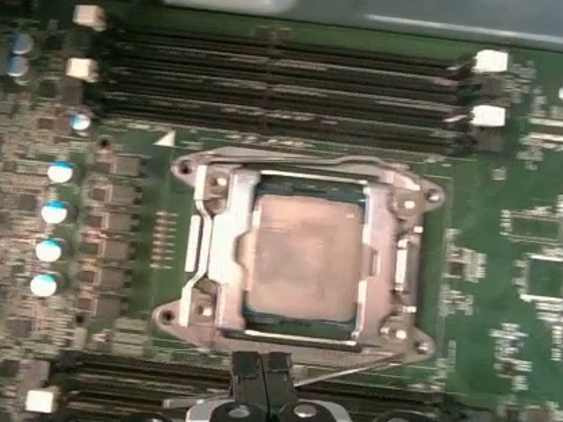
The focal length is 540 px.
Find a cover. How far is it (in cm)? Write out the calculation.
Position in the image: (380, 245)
Opposite edges: (184, 256), (417, 275)
Apparent span = sqrt((417 - 184)**2 + (275 - 256)**2) = 234 px
Physical span ~ 8.5 cm
Depth = focal length * physical span / apparent span = 540 * 8.5 / 234 = 19.6 cm
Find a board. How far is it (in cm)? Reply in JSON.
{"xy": [554, 287], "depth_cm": 20.0}
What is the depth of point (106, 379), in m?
0.192
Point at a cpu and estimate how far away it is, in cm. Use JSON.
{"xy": [302, 256], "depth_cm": 19.3}
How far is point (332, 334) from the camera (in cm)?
19.4
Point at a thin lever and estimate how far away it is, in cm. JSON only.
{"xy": [343, 369], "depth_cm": 19.4}
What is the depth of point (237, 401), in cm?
11.6
